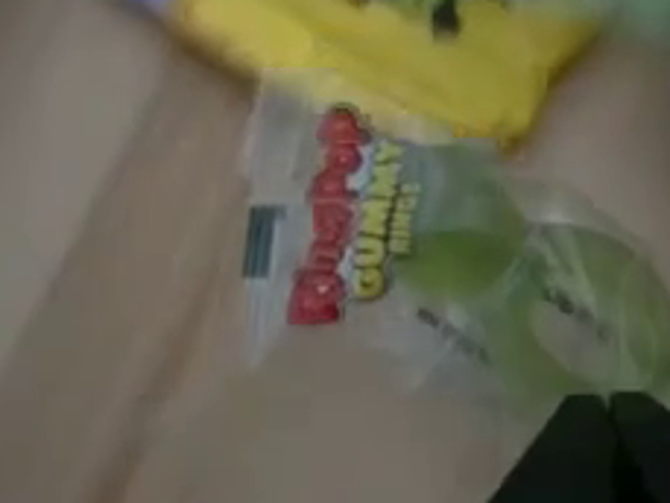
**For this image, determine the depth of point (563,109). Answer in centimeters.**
Roughly 13.8 cm

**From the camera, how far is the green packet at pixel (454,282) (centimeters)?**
Roughly 13.0 cm

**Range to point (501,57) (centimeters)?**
Roughly 13.6 cm

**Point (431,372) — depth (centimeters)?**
Roughly 13.3 cm

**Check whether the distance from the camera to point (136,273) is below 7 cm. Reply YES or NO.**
NO

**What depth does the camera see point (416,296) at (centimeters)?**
Roughly 13.2 cm

